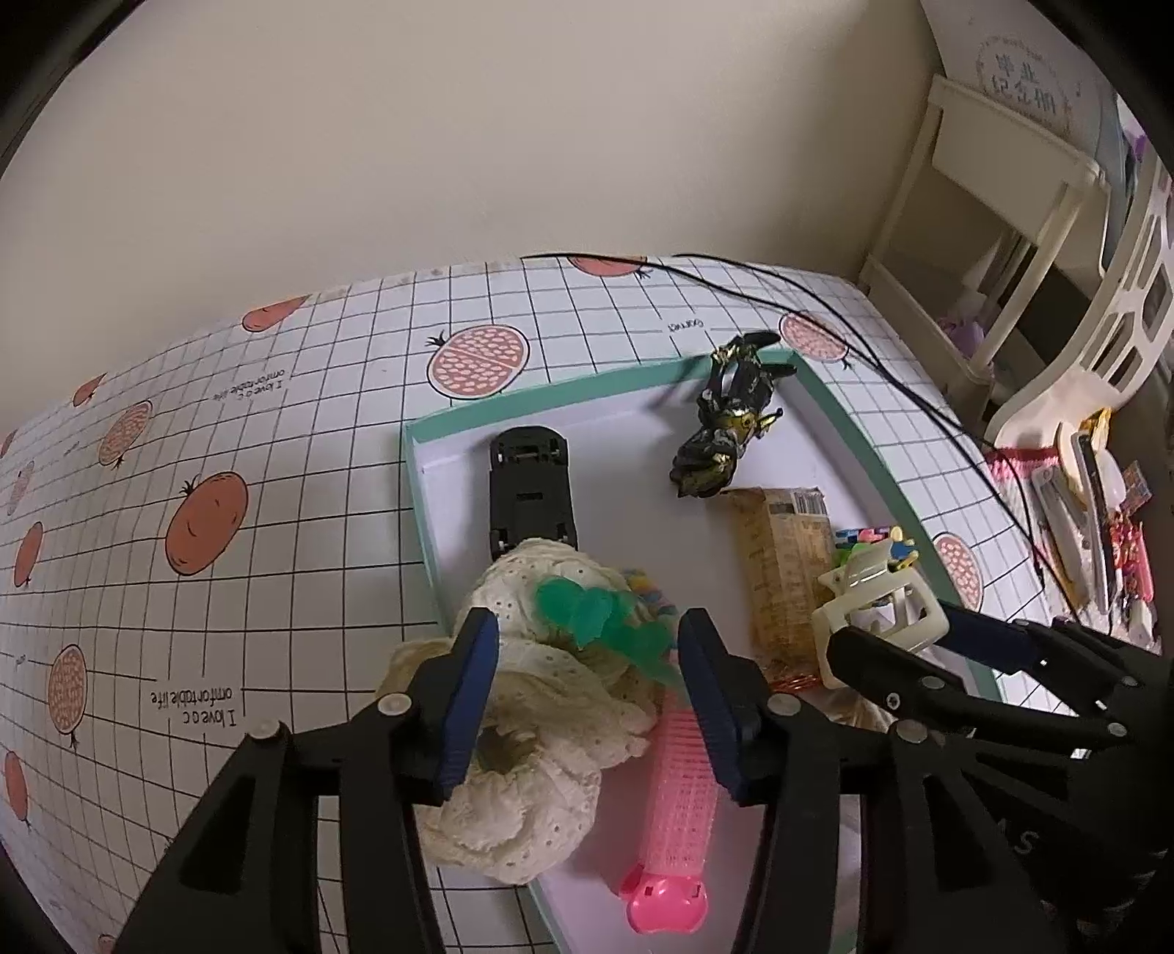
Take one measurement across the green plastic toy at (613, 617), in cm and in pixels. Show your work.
Physical size ≈ 2.2 cm
Edge pixels: (601, 647), (627, 585)
Size in pixels = √((627 - 601)² + (647 - 585)²) = 67 px
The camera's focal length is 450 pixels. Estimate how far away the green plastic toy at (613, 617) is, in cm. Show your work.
Depth = focal length × physical size / size in pixels = 450 × 2.2 / 67 = 14.8 cm
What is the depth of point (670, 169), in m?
0.333
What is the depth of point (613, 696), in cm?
13.3
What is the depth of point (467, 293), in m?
0.301
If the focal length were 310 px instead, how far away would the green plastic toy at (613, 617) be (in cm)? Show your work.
Depth = focal length × physical size / size in pixels = 310 × 2.2 / 67 = 10.2 cm
